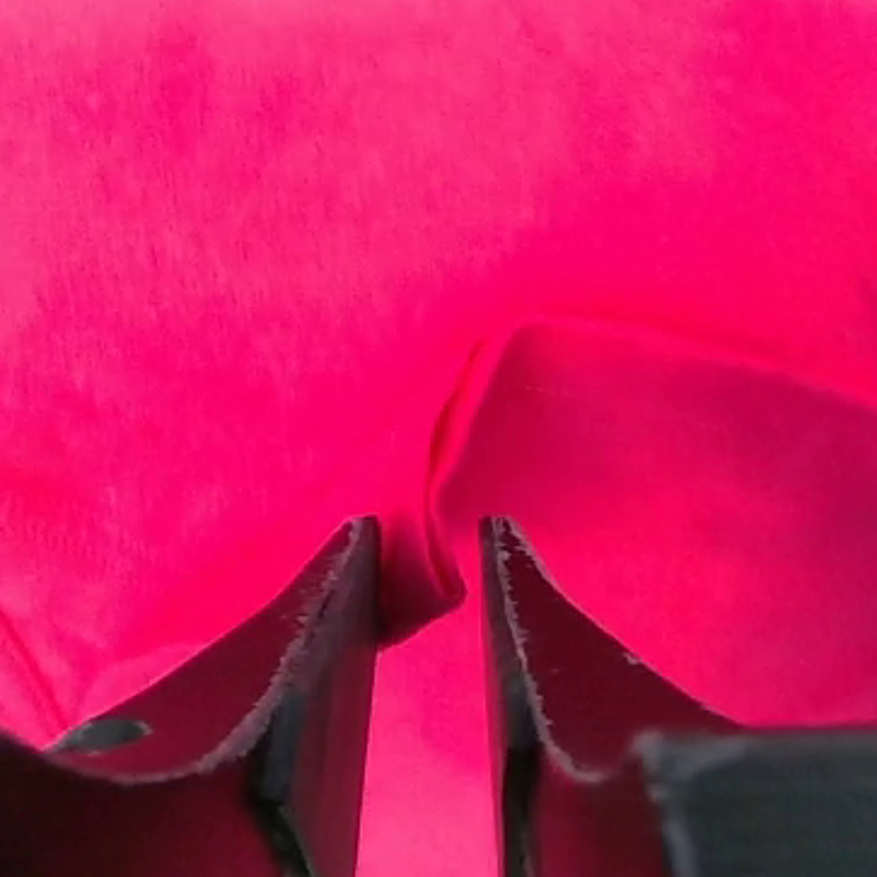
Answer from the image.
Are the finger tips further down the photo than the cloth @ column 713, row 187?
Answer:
yes
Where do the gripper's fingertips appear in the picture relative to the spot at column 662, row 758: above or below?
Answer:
above
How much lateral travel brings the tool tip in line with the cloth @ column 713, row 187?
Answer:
right by 5cm
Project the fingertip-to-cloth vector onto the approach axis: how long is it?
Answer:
5cm
